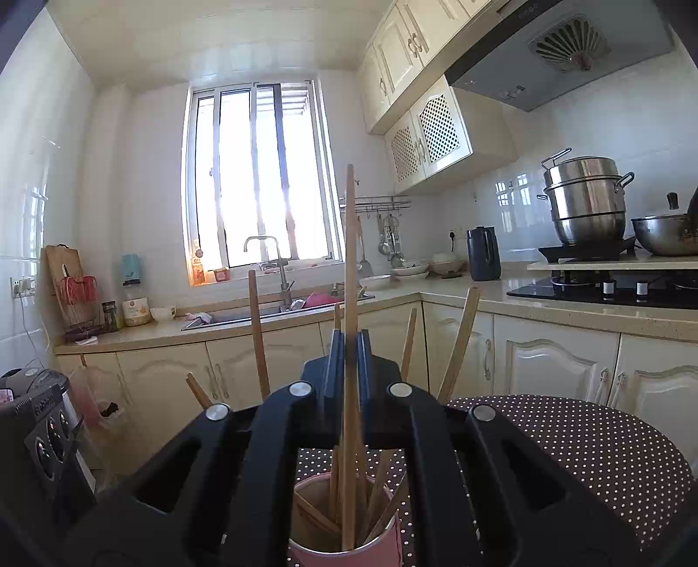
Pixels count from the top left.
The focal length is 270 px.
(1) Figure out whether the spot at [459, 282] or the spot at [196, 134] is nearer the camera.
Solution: the spot at [459, 282]
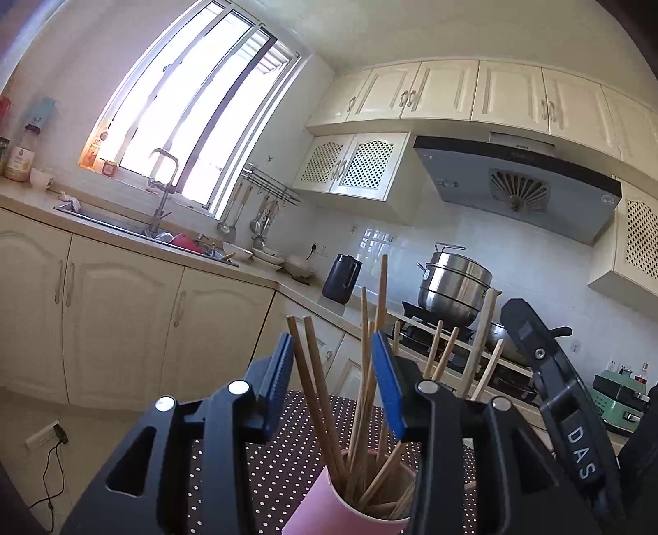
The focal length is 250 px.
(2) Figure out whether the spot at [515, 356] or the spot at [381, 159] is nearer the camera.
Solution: the spot at [515, 356]
